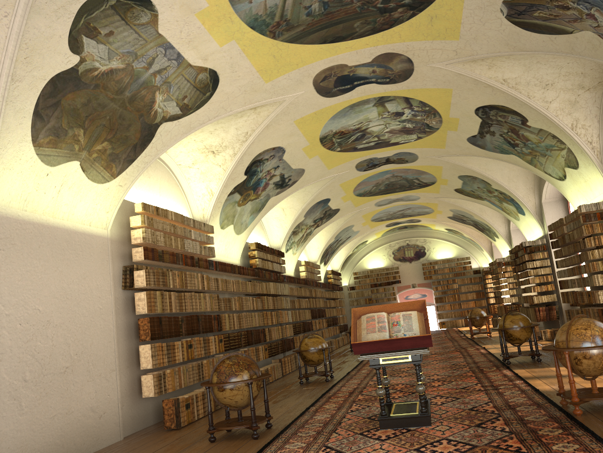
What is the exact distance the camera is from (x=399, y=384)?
42.0 ft

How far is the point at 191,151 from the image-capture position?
45.8 ft

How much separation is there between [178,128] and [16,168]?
12.5ft

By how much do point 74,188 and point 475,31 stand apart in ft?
27.3

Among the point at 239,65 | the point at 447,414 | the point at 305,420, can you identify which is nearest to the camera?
the point at 447,414

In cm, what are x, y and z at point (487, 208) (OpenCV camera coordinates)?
(986, -150, 2763)

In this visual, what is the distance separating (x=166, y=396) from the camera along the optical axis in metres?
12.3

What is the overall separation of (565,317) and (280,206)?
11848mm

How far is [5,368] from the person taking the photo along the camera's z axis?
25.3 ft

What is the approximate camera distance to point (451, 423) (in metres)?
8.12

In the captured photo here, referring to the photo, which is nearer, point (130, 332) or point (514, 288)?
point (130, 332)

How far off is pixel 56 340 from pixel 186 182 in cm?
688

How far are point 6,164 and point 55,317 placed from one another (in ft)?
8.71

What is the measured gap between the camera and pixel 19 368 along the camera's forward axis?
7957 millimetres

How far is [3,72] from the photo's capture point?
730 centimetres

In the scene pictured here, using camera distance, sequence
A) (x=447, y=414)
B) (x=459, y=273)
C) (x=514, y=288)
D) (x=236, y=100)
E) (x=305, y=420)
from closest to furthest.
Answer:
(x=447, y=414) < (x=305, y=420) < (x=236, y=100) < (x=514, y=288) < (x=459, y=273)

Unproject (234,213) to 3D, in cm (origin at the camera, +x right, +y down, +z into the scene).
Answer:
(-214, -74, 1672)

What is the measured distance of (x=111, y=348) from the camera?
10329mm

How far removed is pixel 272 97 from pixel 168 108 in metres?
2.88

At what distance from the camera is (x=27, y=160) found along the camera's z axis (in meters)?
8.39

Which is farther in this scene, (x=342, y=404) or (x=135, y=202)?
(x=135, y=202)

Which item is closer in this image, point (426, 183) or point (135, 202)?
point (135, 202)

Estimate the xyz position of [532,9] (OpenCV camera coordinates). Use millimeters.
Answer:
(4067, -4002, 9212)
